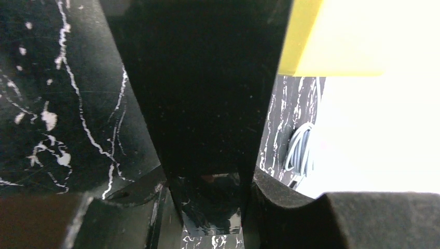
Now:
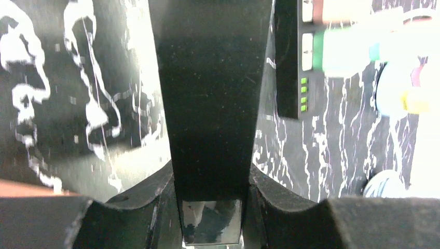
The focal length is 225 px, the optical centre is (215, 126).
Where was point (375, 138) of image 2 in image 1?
[303, 88]
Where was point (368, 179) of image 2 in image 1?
[293, 130]
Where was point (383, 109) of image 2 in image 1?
[314, 56]
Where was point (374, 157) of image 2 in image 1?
[300, 109]
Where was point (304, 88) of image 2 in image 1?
out of view
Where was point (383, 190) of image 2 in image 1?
[307, 139]
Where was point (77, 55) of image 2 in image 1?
out of view
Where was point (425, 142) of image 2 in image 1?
[324, 111]
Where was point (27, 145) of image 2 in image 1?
out of view
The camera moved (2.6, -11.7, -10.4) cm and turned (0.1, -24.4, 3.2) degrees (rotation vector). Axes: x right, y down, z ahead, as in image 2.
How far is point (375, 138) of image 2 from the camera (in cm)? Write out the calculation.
Match in image 1: (303, 88)
Lens distortion: small
Without the rotation = (303, 88) rotated by (-0.1, 24.4, -3.2) degrees = (442, 66)
Parallax in y = 66 - 138 = -72 px
Pixels from centre = 66 - 126 = -60 px
Depth = (focal length · move down - pixels from centre · move ahead) / parallax = (225 · (-11.7) - (-60) · (-10.4)) / (-72) = (-2632.5 - 624) / (-72) = -3256.5 / (-72) = 45.2 cm
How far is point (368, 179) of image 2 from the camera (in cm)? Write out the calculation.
Match in image 1: (293, 130)
Lens distortion: small
Without the rotation = (293, 130) rotated by (-0.1, 24.4, -3.2) degrees = (429, 123)
Parallax in x = 429 - 368 = 61 px
Pixels from centre = 429 - 215 = 214 px
Depth = (focal length · move right - pixels from centre · move ahead) / parallax = (225 · 2.6 - 214 · (-10.4)) / 61 = (585 - (-2225.6)) / 61 = 2810.6 / 61 = 46.1 cm
